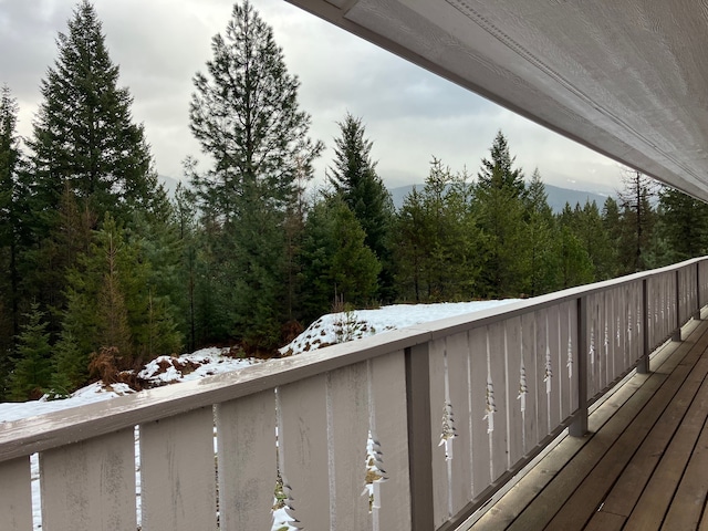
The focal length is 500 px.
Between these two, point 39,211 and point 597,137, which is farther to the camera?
point 39,211

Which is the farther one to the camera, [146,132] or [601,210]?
[601,210]

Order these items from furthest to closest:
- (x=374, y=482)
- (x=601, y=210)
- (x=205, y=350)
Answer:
(x=601, y=210) → (x=205, y=350) → (x=374, y=482)

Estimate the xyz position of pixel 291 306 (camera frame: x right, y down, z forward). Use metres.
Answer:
(-2.00, 1.33, 16.12)

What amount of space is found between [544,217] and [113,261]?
67.7 ft

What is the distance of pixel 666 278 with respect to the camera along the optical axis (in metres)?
4.64

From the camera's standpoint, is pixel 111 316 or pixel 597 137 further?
pixel 111 316

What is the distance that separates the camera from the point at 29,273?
54.1 feet

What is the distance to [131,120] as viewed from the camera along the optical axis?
1781 centimetres

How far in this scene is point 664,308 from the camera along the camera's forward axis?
451cm

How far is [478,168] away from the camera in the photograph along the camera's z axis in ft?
81.1

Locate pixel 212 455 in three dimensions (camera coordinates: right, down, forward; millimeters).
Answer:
(-261, 351, 932)

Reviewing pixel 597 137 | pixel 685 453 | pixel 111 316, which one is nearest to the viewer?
pixel 685 453

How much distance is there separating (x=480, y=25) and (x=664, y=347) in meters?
4.72

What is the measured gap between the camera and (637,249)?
27.2 meters

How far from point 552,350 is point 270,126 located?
1704cm

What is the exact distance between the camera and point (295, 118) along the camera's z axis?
60.0 ft

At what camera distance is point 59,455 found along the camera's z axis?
72cm

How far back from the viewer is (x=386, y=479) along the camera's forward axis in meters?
1.32

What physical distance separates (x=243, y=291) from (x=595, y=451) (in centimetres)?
1385

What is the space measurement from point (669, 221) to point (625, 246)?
372 cm

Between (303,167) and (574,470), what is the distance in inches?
658

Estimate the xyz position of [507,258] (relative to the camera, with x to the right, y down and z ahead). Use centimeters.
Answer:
(587, -28, 1927)
